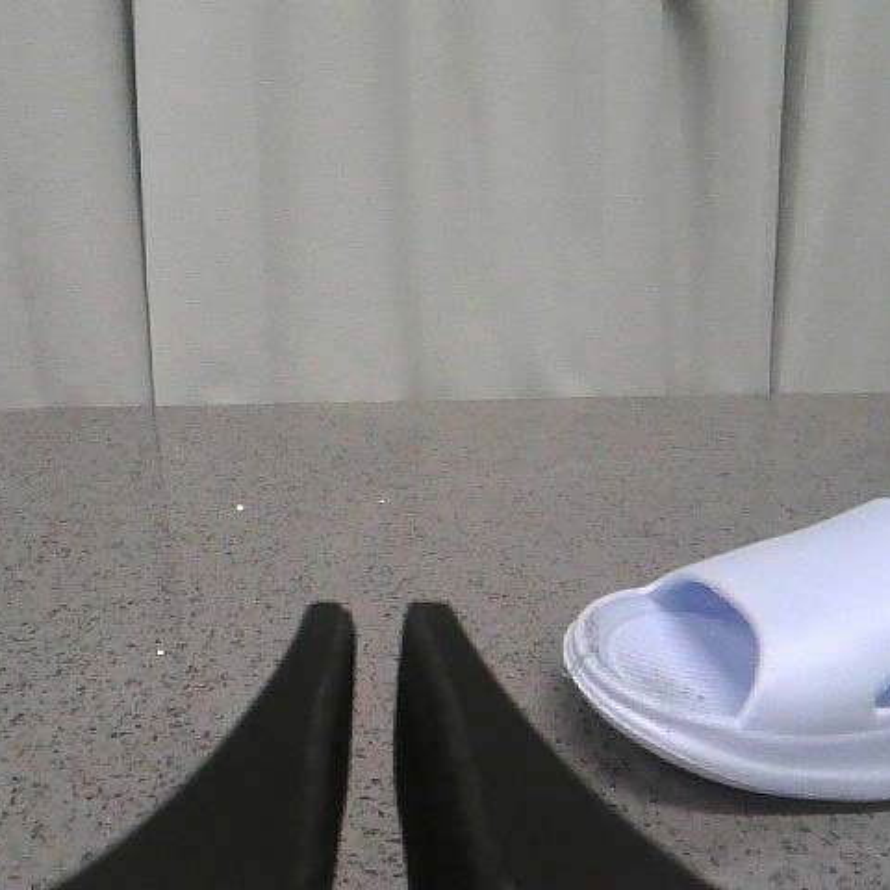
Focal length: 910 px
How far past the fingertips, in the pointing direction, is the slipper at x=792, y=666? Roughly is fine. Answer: 11 centimetres.
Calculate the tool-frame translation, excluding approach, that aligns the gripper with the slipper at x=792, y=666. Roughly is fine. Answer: 11 centimetres right and 8 centimetres down.
